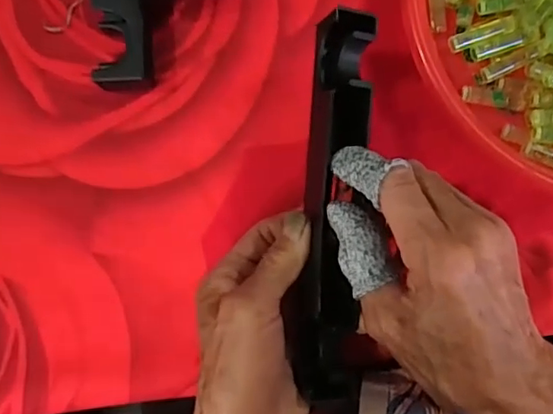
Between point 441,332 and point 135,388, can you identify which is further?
point 135,388

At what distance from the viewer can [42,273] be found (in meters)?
0.353

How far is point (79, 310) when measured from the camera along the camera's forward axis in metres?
0.352

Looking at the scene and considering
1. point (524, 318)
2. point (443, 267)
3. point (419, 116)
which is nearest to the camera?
point (443, 267)

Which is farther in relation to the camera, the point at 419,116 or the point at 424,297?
the point at 419,116

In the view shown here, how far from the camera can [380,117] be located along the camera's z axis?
1.103 feet

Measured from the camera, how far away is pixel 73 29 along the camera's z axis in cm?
35.8

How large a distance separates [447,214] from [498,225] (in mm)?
24

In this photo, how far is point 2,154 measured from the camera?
35.6 centimetres

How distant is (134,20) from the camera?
0.334 metres

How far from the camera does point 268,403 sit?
0.861 ft

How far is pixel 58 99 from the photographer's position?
35.4 cm

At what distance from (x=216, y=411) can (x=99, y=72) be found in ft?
0.662

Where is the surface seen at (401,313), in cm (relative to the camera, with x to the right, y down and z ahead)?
(5.5, 4.7, 24.0)

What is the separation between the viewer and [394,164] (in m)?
0.243

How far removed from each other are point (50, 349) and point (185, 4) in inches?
8.95

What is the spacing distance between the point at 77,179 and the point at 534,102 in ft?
0.917

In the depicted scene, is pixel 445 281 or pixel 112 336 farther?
pixel 112 336

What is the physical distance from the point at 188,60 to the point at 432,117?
15.5 centimetres

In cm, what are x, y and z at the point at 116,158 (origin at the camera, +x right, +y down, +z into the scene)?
(-9.7, -3.0, 35.2)

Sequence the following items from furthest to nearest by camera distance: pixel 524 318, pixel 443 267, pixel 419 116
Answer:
pixel 419 116 > pixel 524 318 > pixel 443 267

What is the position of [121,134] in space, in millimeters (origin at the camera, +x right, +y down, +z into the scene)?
(-95, -45, 352)

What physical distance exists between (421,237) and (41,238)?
240 millimetres
